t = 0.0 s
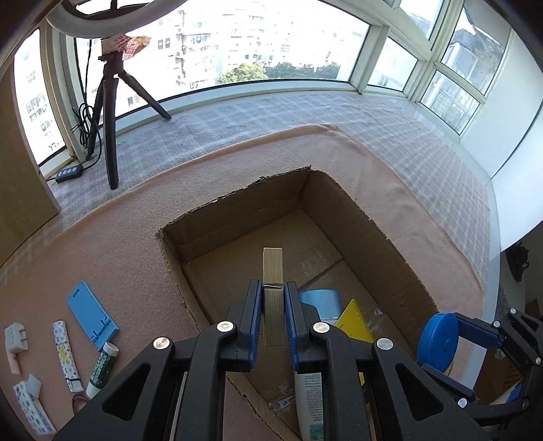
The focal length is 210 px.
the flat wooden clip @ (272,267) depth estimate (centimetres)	13
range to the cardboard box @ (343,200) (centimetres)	20
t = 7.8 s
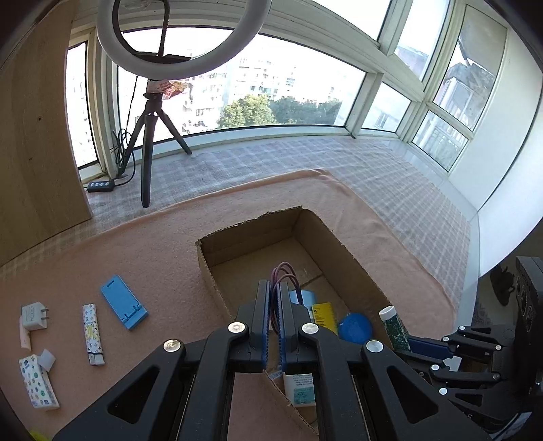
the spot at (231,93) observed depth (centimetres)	45
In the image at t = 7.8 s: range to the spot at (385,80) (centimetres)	67
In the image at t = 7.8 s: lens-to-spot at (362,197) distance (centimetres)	49
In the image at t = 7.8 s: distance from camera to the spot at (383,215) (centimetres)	46
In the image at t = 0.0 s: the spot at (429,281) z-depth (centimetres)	23
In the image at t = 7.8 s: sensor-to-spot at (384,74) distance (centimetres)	57
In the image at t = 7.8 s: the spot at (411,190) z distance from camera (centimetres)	62
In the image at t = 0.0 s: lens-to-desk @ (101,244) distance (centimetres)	18
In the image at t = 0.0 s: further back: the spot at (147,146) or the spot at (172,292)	spot at (147,146)
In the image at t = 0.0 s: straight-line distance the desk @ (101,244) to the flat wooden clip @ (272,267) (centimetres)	21
